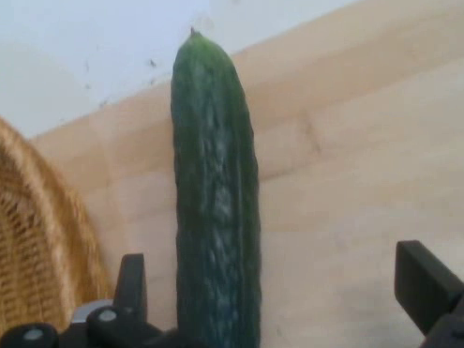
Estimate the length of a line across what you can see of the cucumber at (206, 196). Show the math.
Actual size ≈ 3.8 cm
Endpoints: (176, 197), (257, 195)
Size in the image = √((257 - 176)² + (197 - 195)²) = 81 px
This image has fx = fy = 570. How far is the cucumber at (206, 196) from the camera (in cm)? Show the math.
Depth = focal length × actual size / size in the image = 570 × 3.8 / 81 = 26.7 cm
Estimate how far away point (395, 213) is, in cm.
26.5
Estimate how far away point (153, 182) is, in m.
0.32
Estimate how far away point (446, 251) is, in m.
0.25
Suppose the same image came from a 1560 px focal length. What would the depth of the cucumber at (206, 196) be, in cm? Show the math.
Depth = focal length × actual size / size in the image = 1560 × 3.8 / 81 = 73.2 cm
